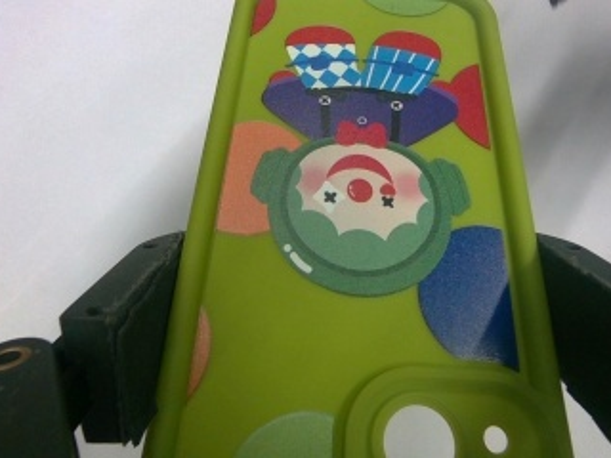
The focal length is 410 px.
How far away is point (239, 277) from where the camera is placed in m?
0.08

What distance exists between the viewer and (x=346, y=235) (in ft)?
0.26

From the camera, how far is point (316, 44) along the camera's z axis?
10.0cm

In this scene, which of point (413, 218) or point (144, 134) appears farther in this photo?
point (144, 134)

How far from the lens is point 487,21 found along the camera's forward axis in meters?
0.10

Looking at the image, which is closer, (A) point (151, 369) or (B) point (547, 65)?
(A) point (151, 369)

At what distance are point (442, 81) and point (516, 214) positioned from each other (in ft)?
0.12

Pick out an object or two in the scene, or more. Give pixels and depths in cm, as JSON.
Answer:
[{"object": "phone case", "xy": [361, 287], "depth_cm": 7.7}]

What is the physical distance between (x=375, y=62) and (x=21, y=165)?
0.19m

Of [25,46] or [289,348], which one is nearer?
[289,348]

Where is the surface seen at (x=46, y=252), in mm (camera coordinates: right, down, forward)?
(-116, 11, 187)

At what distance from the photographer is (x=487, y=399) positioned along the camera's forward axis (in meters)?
0.07

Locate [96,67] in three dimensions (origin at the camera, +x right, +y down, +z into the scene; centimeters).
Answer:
(-11.3, -8.8, 22.5)

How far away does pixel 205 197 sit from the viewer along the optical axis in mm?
84

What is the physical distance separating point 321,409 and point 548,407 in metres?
0.04

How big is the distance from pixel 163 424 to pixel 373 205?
54 millimetres

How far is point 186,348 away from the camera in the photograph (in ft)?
0.24

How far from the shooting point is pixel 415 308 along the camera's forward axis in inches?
2.93
